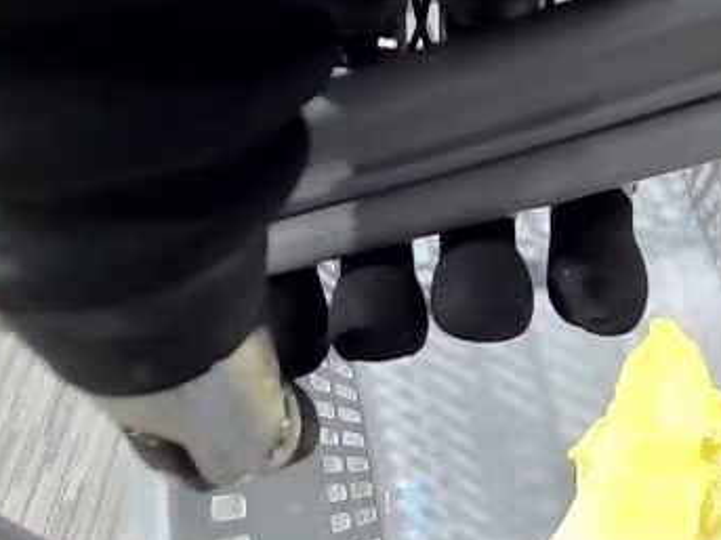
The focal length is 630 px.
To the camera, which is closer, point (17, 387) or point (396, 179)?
point (396, 179)

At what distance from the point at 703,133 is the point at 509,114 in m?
0.030

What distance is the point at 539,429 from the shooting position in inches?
14.64

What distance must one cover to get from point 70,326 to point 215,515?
185 mm

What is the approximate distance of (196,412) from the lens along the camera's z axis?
7.2 cm

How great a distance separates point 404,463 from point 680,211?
0.227 m

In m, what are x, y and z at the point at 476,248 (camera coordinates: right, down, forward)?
(0.019, -0.004, 0.107)

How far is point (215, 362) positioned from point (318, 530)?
0.862ft

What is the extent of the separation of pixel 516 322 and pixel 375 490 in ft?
0.915

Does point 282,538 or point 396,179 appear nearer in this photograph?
point 396,179

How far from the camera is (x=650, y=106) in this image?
0.074 metres

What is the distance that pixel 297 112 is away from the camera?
5.8cm

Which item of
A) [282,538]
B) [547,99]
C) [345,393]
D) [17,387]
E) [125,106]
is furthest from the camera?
[17,387]

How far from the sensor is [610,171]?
0.292 ft

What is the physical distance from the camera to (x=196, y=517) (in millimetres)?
212

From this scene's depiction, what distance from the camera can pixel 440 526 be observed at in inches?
14.25

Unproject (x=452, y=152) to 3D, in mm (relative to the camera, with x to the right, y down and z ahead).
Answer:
(11, -15, 79)

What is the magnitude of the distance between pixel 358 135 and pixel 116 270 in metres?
0.034

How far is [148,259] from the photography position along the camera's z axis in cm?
5.4

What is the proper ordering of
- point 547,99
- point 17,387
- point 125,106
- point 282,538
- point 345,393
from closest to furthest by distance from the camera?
point 125,106
point 547,99
point 282,538
point 345,393
point 17,387

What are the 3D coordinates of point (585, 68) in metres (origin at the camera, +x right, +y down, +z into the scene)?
(0.025, -0.022, 0.070)

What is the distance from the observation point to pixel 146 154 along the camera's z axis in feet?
0.157

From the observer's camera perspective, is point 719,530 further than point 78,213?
Yes
